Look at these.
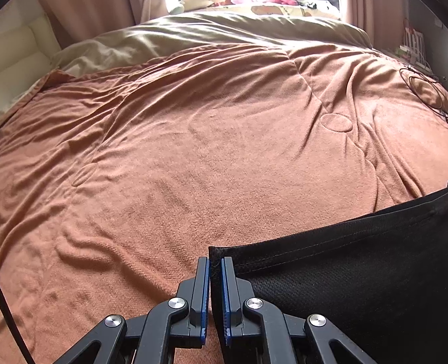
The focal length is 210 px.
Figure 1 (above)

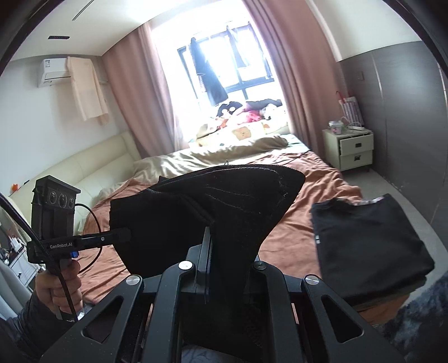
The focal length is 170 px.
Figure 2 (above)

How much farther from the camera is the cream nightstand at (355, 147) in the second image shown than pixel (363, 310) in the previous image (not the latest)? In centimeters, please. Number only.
113
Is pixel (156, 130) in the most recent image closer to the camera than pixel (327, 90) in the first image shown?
no
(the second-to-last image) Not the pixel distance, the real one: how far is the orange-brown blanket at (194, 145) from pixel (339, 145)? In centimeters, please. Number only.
18
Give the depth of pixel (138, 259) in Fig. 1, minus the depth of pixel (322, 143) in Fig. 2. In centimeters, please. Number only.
-144
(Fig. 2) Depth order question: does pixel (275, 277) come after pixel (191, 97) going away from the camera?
no
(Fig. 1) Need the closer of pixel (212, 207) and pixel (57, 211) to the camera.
pixel (212, 207)
